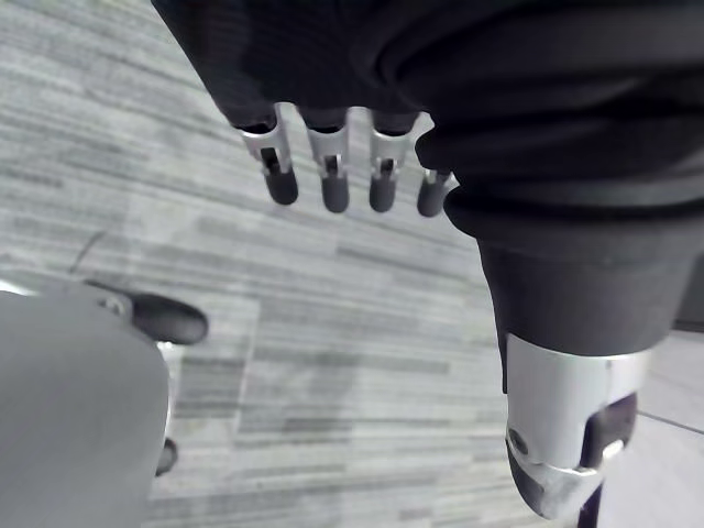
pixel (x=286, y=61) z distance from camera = 3.1 in
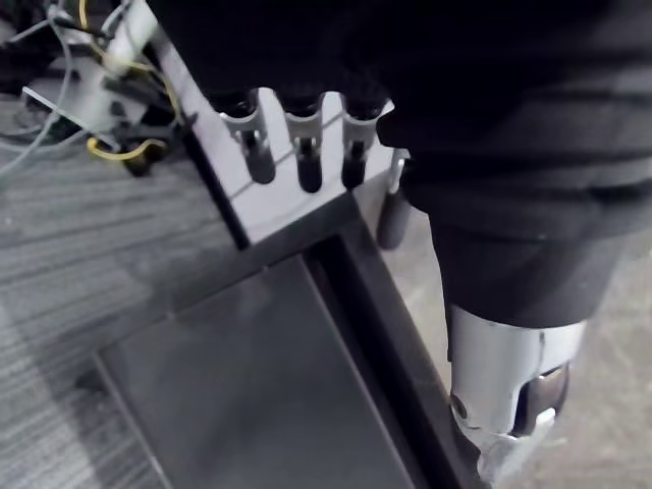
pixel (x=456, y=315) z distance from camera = 3.0 in
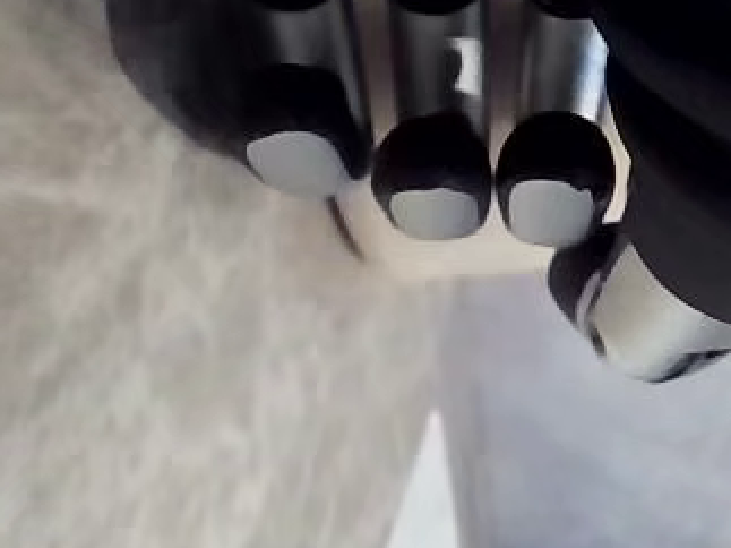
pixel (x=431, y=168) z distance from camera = 4.0 in
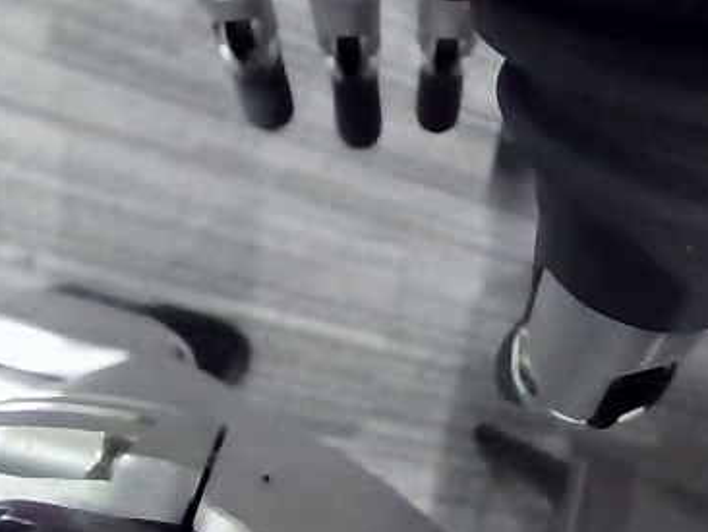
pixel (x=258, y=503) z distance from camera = 5.8 in
